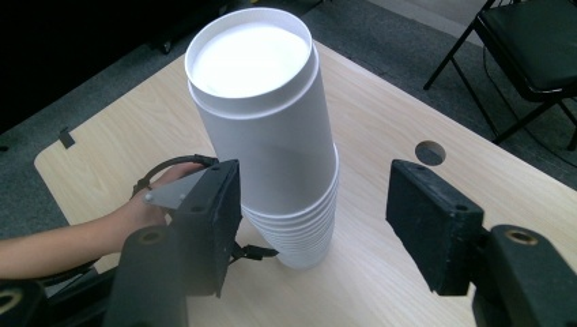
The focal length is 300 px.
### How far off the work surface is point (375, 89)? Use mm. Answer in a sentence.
Its height is 0 mm.

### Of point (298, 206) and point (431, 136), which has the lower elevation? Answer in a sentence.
Point (431, 136) is lower.

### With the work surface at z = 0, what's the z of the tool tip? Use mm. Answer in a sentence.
The drop is 353 mm.

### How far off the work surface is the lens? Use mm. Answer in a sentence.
It's 456 mm up.

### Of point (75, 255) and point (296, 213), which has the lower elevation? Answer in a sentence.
It's point (75, 255).

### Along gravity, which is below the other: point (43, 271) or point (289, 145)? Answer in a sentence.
Point (43, 271) is lower.

